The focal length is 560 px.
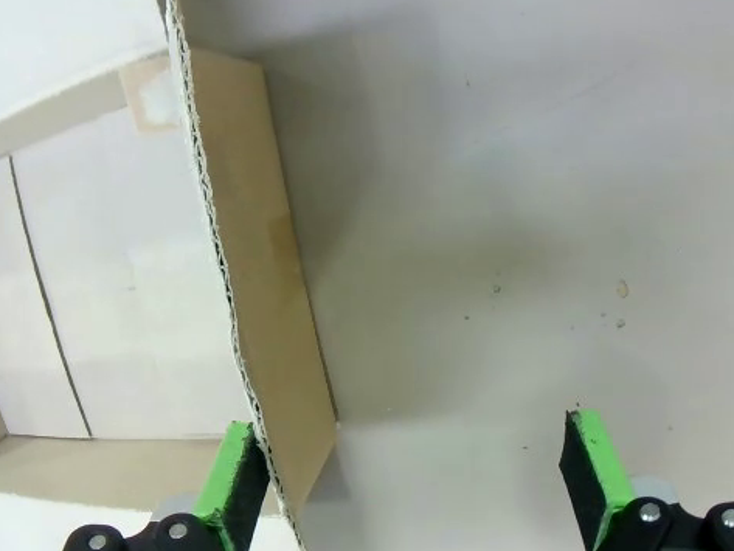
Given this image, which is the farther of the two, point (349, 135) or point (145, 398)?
point (145, 398)

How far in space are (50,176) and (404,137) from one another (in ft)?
0.867

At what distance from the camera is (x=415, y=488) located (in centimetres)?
38.2

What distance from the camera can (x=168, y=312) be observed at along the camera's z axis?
37.9 cm

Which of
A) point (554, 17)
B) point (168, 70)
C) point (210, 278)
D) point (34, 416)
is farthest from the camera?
point (34, 416)

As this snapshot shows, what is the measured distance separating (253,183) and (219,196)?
73 mm

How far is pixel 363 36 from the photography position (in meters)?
0.308

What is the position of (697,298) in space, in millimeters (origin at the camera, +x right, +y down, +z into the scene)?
(204, 15, 307)

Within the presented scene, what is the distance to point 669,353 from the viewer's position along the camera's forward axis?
0.320 metres

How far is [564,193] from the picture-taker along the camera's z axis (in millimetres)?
309

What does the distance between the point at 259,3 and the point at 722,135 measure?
291 mm

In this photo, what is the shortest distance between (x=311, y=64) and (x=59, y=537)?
376mm

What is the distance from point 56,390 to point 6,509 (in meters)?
0.113

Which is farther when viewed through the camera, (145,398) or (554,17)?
(145,398)

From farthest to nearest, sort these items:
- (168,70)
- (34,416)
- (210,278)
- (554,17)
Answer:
1. (34,416)
2. (210,278)
3. (554,17)
4. (168,70)

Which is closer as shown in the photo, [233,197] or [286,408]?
[233,197]

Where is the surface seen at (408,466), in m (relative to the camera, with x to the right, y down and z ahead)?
(0.029, 0.134, 0.378)

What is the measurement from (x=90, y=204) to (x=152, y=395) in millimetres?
149

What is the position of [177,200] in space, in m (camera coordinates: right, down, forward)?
(-0.125, -0.049, 0.354)

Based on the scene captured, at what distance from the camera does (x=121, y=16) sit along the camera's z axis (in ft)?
0.737

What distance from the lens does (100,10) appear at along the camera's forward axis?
0.224 m

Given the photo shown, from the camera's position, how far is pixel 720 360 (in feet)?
1.028

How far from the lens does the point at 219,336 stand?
374mm
